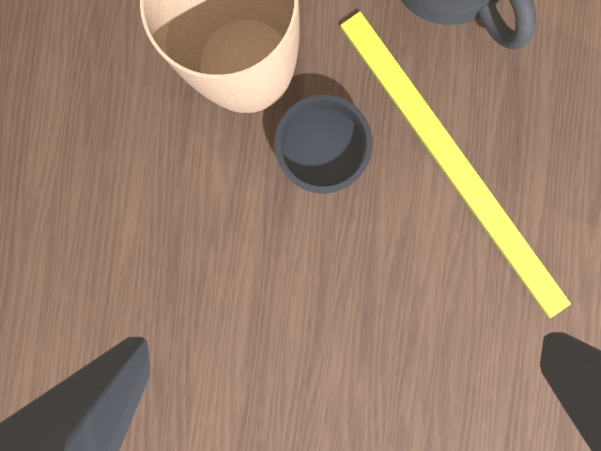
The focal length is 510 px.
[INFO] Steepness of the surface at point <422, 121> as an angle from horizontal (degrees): 0 deg
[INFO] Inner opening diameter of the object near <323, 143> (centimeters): 5 centimeters
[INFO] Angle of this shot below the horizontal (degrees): 87 deg
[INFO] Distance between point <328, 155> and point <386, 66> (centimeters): 7 centimeters
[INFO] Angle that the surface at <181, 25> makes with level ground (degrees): 85 deg
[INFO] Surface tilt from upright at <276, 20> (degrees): 8 deg
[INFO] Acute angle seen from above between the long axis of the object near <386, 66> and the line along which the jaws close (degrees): 56 deg
